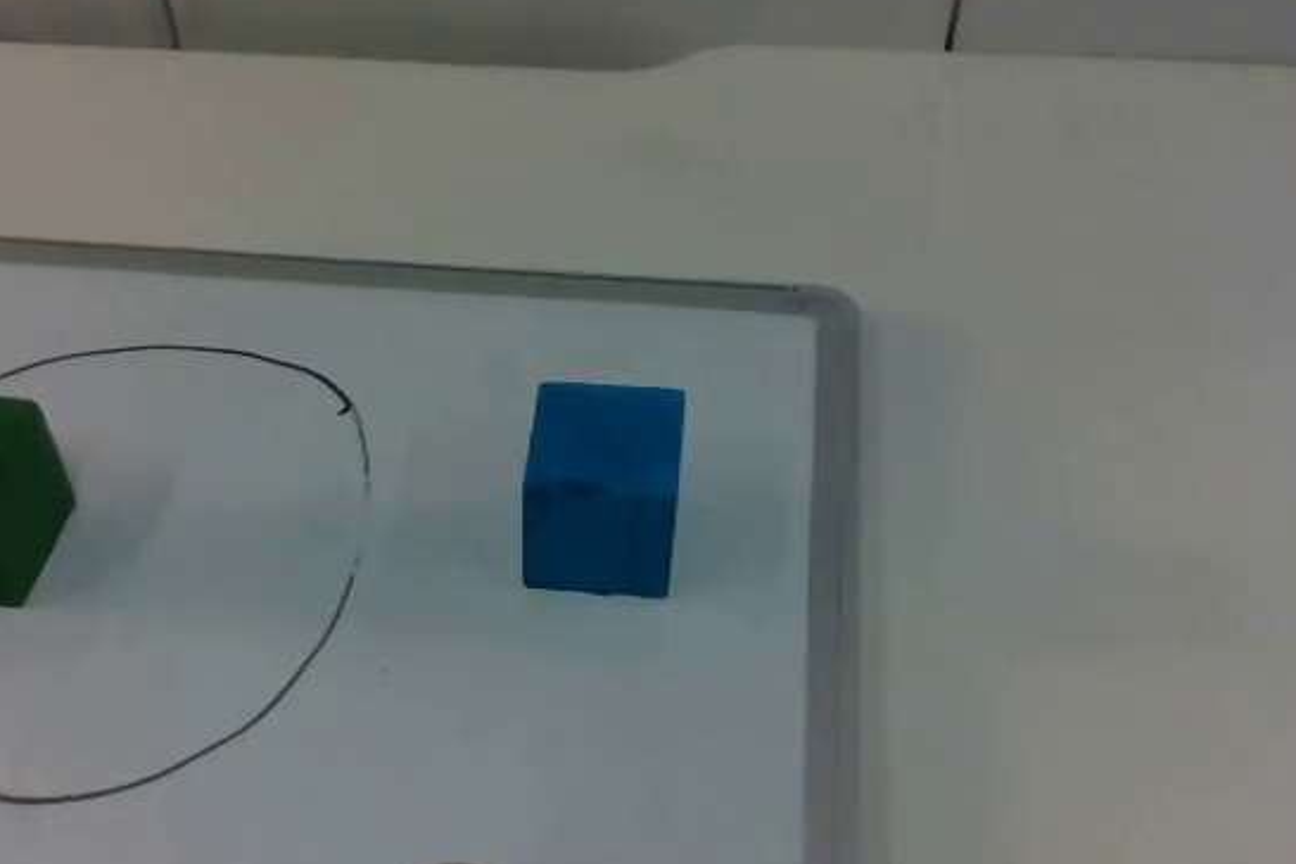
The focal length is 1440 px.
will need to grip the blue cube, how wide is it Approximately 4.8cm
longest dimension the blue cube Approximately 6.8cm
